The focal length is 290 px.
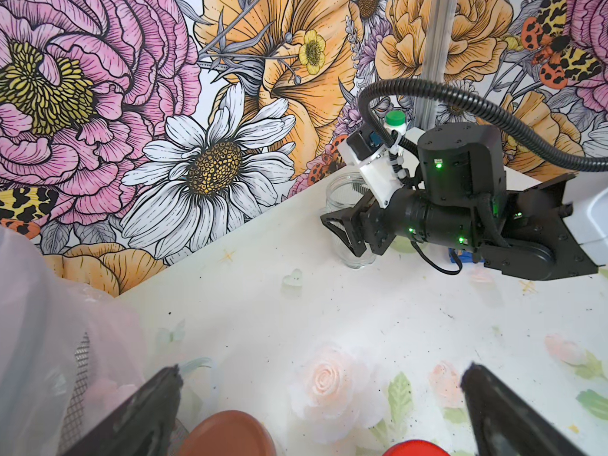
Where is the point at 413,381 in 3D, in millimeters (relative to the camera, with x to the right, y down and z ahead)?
(138, 178, 360)

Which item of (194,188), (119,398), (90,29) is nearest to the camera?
(119,398)

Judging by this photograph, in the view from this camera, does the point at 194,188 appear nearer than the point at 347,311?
No

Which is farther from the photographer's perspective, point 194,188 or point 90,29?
point 194,188

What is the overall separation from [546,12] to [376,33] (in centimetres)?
30.1

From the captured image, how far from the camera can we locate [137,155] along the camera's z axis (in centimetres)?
43.2

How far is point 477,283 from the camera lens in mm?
435

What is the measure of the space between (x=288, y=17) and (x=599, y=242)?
47.8 centimetres

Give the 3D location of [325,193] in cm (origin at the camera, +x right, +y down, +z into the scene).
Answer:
(4.8, -7.1, 63.4)

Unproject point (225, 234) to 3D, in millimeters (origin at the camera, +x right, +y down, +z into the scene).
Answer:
(-151, 11, 590)

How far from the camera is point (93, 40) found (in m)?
0.349

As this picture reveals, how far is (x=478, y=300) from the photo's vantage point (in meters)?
0.416

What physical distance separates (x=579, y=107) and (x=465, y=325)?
456 millimetres

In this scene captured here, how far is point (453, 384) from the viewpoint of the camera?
1.148 feet

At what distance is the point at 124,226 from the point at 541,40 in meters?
0.787

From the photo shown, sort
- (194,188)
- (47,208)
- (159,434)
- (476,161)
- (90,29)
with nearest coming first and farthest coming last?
(159,434)
(476,161)
(90,29)
(47,208)
(194,188)

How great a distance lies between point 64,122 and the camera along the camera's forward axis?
1.215ft

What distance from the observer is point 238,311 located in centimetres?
46.3

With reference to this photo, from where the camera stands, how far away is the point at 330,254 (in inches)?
20.30

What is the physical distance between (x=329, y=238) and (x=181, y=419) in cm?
32.6

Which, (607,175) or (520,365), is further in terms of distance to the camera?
(520,365)

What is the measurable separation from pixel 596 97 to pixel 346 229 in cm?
52.3

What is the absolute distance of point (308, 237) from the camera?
0.551 m
